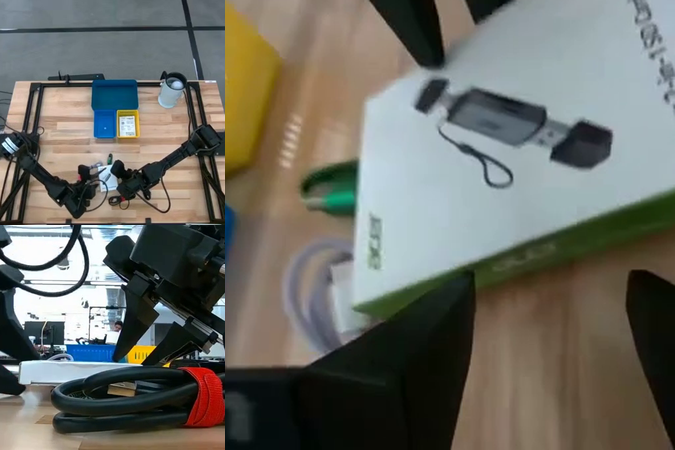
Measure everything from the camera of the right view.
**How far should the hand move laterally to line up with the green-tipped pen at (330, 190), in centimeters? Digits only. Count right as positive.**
-8.7

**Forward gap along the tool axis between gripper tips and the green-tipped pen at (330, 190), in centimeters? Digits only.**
7.4

